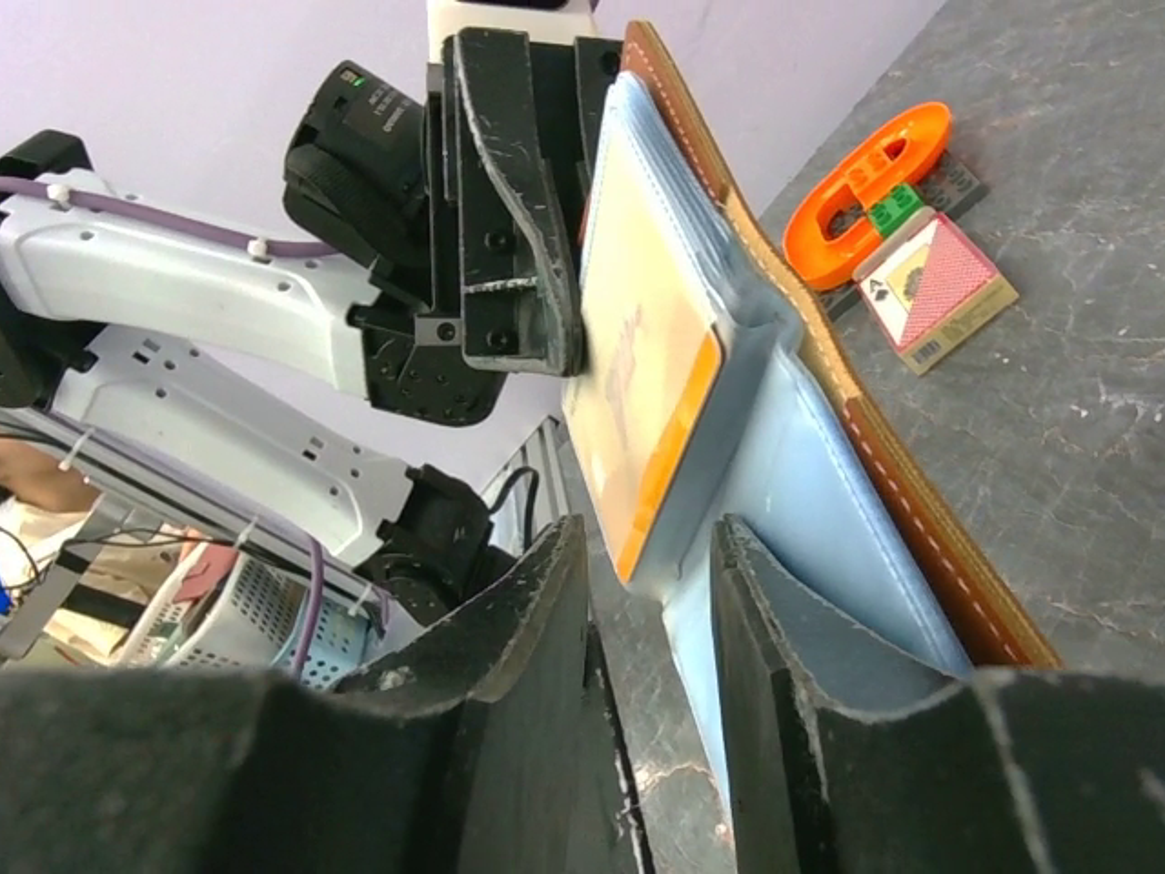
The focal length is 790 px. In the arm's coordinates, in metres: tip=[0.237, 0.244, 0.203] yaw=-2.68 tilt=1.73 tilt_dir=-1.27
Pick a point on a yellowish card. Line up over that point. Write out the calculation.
Yellowish card: pixel (636, 396)
Where the gripper would land: (655, 533)
Gap right in the picture ≈ 0.009 m (measured parallel to the ground, though from here the point appears left of the landing spot)
Gap up in the picture ≈ 0.021 m
Picture right, in the arm's axes = (cos(yaw), sin(yaw)) = (cos(-2.68), sin(-2.68)) = (-0.895, -0.445)
Picture up, in the arm's axes = (-sin(yaw), cos(yaw)) = (0.445, -0.895)
Move = gap right × picture right + gap up × picture up = 0.009 × (-0.895, -0.445) + 0.021 × (0.445, -0.895) = (0.001, -0.023) m
Target = tip + move = (0.237, 0.244) + (0.001, -0.023) = (0.238, 0.221) m
Length of the move = √(0.001² + (-0.023)²) = 0.023 m
Lined up before the move (within 0.02 m)? 0.023 ≥ 0.02, so no
